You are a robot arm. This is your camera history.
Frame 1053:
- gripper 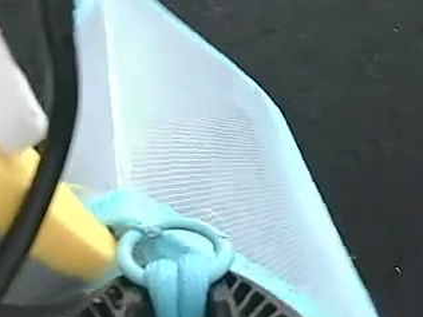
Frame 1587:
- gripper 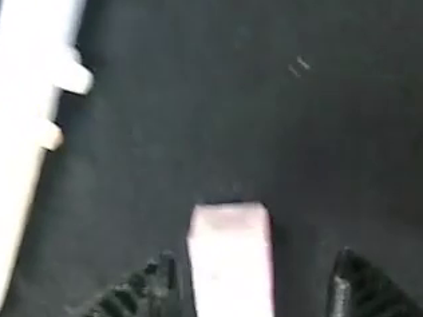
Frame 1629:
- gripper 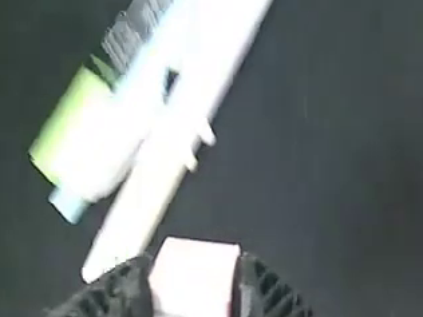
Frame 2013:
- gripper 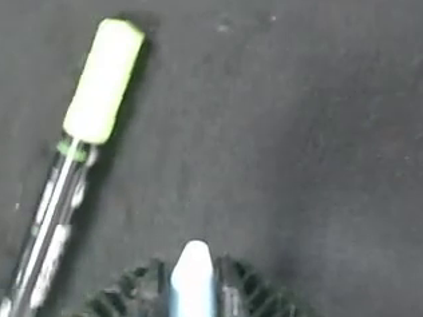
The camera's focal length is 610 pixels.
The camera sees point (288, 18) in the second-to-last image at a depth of 25 centimetres.
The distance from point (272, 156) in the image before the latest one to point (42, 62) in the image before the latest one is 10 centimetres.
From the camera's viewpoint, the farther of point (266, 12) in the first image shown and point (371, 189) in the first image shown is point (266, 12) in the first image shown.
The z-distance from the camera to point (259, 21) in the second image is 12 centimetres.
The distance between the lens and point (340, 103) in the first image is 37 centimetres.
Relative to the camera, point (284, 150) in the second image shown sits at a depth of 13 centimetres.
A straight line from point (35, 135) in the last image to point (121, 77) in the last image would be 3 centimetres long.
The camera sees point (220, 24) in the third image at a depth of 24 centimetres.
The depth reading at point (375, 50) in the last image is 13 centimetres.
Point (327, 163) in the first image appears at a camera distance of 34 centimetres.
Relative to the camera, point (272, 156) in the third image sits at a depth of 25 centimetres.
